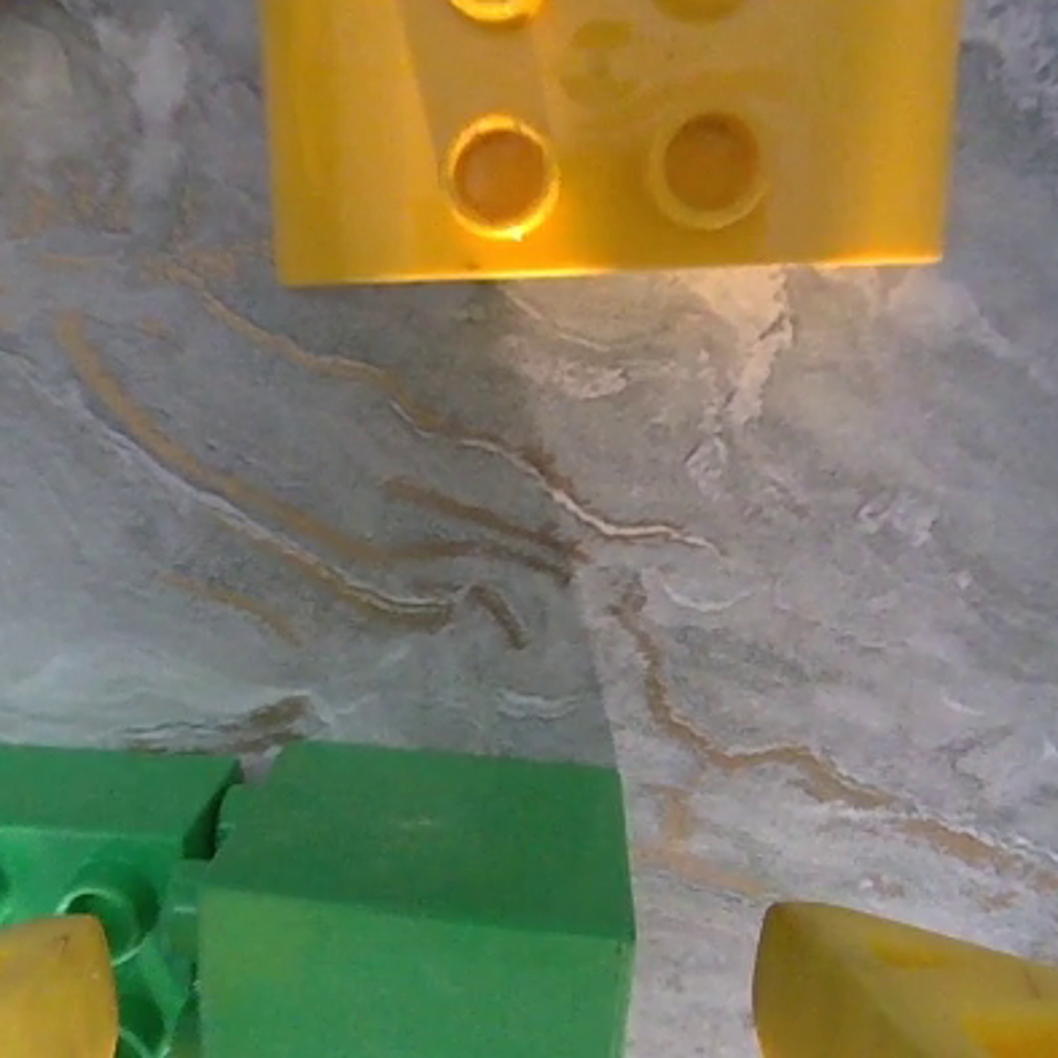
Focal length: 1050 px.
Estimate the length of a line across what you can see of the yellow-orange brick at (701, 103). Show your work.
Real span ≈ 6.0 cm
Opposite edges: (267, 103), (951, 103)
Apparent span = 951 - 267 = 684 px
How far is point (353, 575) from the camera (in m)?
0.12
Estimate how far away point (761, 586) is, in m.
0.11
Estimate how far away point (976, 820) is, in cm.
11.3
